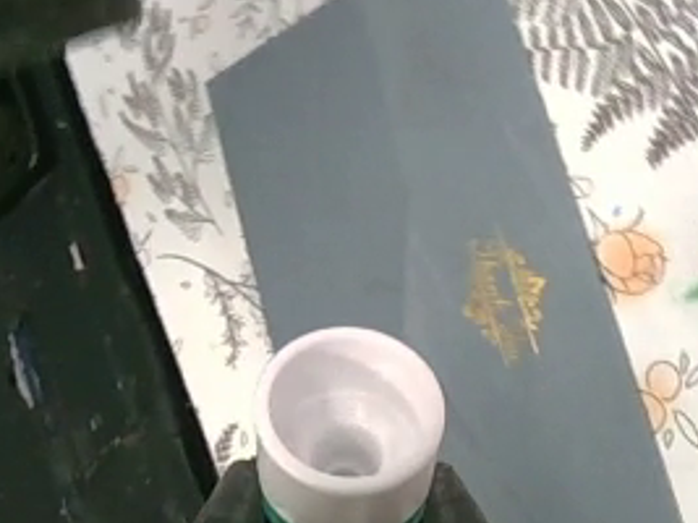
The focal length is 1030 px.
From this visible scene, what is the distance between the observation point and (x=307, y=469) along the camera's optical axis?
101mm

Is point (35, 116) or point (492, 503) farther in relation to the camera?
point (35, 116)

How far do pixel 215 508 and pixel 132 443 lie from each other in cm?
25.6

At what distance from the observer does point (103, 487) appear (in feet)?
1.220

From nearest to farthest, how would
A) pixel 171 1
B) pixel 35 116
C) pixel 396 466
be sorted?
pixel 396 466 < pixel 171 1 < pixel 35 116

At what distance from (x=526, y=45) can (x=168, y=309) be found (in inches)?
5.98

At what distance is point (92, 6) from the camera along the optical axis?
12.8 cm

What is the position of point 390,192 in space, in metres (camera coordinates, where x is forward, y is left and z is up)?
(0.309, -0.013, 0.020)

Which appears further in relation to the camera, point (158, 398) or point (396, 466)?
point (158, 398)

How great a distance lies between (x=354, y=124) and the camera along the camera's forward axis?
12.59 inches

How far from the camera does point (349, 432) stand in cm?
11.0

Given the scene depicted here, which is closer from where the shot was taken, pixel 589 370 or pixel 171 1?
pixel 589 370

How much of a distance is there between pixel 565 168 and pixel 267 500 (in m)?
0.188

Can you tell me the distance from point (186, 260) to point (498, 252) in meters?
0.119

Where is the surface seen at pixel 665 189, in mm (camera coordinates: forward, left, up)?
(261, -80, 18)

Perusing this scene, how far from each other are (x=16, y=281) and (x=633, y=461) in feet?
0.856

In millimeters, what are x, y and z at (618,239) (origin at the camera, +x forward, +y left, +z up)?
(267, -70, 6)

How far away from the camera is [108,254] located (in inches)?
15.23

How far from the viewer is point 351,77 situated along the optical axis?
1.057 ft

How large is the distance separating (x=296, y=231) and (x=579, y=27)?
0.349 ft

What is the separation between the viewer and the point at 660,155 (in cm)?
26.3

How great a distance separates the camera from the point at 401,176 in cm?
30.7

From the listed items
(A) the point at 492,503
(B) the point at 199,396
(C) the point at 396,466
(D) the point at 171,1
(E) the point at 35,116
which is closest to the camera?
(C) the point at 396,466
